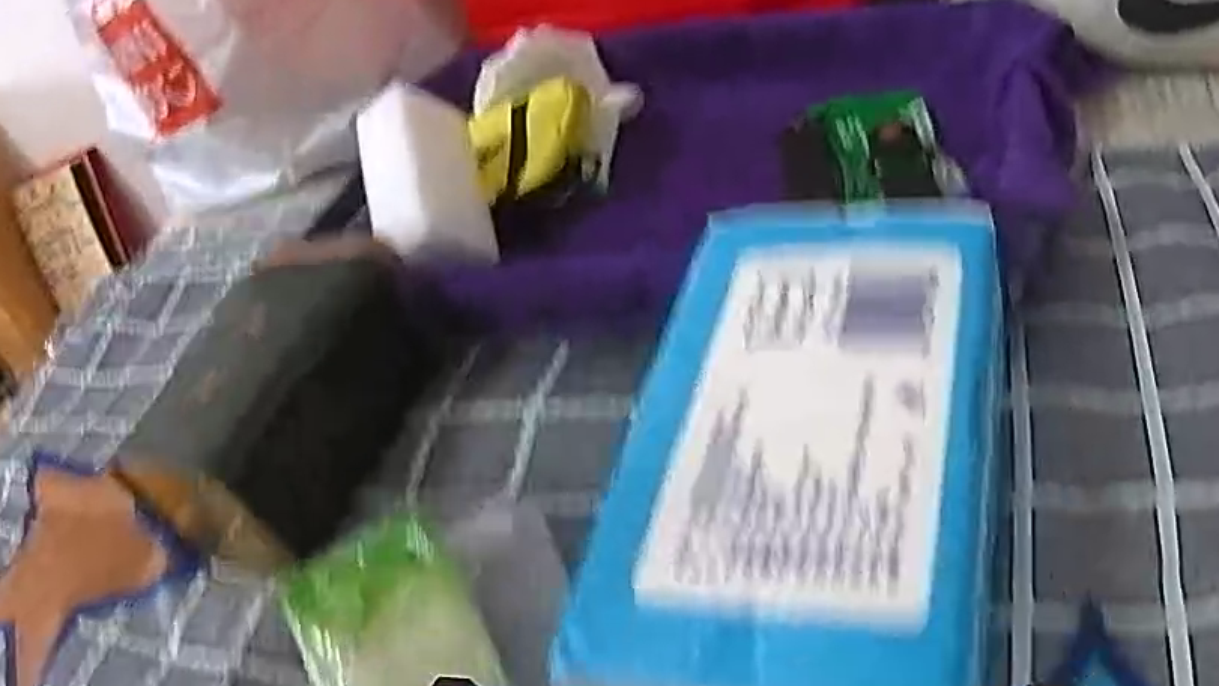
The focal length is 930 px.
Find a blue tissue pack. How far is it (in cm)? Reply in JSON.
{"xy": [776, 611], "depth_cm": 18.9}
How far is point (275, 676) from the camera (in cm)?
27.7
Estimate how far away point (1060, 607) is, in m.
0.235
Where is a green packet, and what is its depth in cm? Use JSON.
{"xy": [384, 617], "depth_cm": 24.7}
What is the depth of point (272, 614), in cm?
29.5
